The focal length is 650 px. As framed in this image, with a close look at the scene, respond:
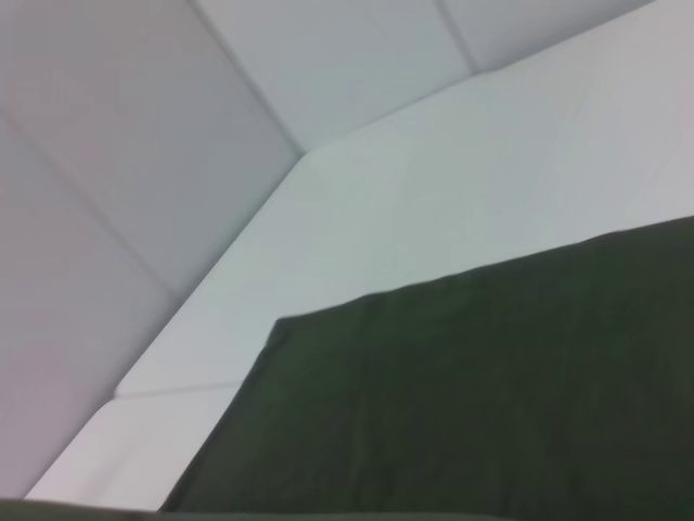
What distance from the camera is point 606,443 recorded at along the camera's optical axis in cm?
36.8

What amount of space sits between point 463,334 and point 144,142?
70.3 cm

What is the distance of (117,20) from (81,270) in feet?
1.301

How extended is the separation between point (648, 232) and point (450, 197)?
279mm

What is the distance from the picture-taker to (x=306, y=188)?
1100mm

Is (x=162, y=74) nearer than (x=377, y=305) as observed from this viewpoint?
No

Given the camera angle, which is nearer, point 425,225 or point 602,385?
point 602,385

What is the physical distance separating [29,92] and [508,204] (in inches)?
26.69

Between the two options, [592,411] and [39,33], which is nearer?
[592,411]

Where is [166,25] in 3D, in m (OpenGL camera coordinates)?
(-0.307, 0.389, -1.087)

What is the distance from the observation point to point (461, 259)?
61.8cm

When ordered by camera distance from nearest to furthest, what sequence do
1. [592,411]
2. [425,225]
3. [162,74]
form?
[592,411]
[425,225]
[162,74]

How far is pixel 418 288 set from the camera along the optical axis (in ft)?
2.049

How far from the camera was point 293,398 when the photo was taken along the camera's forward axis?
0.608m

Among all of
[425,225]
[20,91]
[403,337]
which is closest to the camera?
[403,337]

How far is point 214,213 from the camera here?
111.5cm

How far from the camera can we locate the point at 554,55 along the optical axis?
0.873 meters

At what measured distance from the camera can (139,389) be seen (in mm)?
872

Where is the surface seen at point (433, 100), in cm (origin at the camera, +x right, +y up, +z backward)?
(12.6, 25.6, -104.0)

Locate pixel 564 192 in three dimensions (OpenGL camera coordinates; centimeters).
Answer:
(19.2, 6.4, -59.9)

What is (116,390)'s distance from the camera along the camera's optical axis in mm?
920

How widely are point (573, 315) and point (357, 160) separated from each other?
0.633 meters

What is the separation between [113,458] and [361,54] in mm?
703
